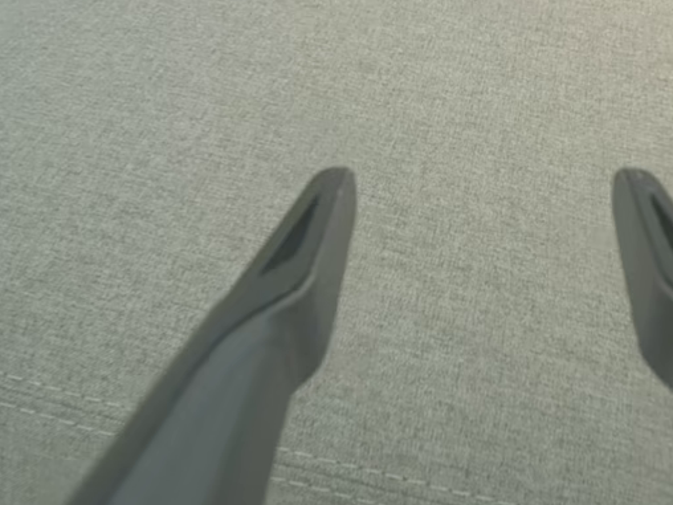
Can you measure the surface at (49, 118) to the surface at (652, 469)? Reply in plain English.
I'd say 9.8 inches.

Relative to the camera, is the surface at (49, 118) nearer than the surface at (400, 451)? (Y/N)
N

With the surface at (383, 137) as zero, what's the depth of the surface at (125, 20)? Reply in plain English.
About 2.2 inches further away.

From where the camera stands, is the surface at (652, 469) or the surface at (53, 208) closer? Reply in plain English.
The surface at (652, 469) is nearer.

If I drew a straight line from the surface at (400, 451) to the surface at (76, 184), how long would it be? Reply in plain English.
The distance is about 5.8 inches.

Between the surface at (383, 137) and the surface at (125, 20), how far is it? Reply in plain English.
Somewhere around 5.6 inches.

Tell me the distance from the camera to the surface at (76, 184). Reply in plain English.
Roughly 9.9 inches.

